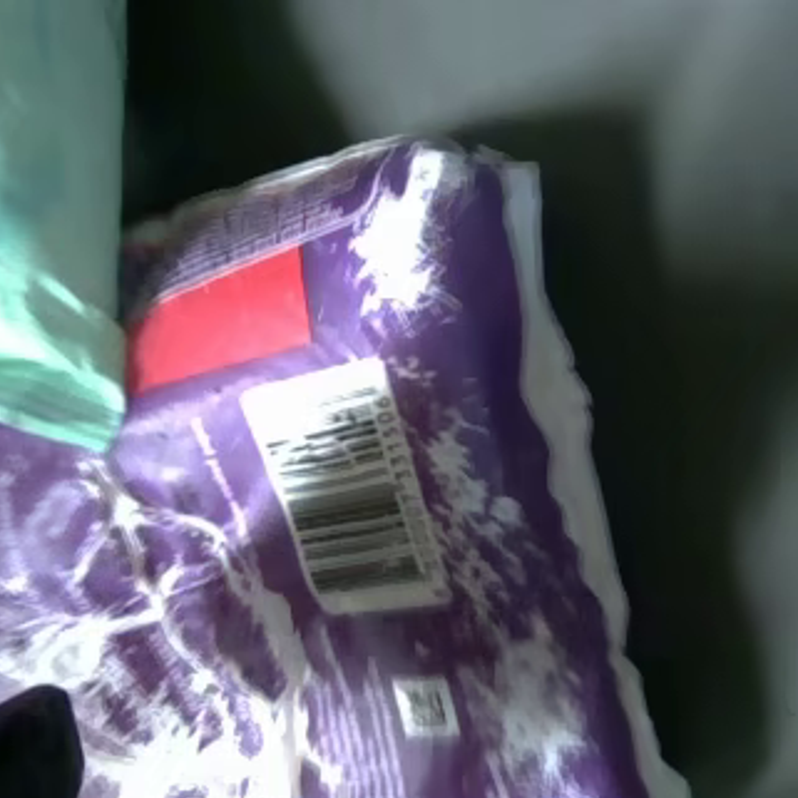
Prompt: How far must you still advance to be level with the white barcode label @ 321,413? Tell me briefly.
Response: Roughly 2.7 centimetres ahead of the tips.

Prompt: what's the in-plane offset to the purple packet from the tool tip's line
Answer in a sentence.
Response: That's 2.2 centimetres left and 0.4 centimetres up.

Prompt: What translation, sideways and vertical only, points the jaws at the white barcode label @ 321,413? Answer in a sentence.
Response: Translate 1.8 centimetres left and 3.0 centimetres up.

